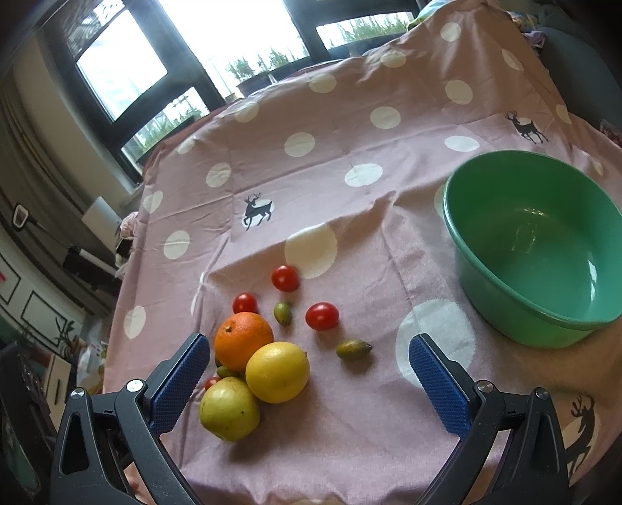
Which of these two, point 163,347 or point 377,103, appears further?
point 377,103

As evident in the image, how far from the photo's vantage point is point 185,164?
52.2cm

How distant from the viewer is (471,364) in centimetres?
12.1

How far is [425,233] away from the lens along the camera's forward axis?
216mm

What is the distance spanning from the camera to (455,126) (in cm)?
35.0

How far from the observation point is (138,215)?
478 millimetres

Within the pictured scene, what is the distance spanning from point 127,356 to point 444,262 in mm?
502

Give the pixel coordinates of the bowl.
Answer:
(533, 249)

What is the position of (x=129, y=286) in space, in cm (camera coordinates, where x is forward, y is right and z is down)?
(39.6, -37.4, 4.3)

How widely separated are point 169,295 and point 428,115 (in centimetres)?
62.5

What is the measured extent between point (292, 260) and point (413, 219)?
14.8cm

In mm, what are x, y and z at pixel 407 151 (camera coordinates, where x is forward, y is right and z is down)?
(358, 172, -198)

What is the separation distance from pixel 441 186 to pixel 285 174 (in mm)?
300

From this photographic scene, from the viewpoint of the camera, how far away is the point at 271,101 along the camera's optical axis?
0.474 meters

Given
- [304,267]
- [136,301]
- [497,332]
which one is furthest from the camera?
[136,301]

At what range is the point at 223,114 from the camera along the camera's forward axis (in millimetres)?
516

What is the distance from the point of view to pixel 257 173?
47.2 cm

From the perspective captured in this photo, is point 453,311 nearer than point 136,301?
Yes
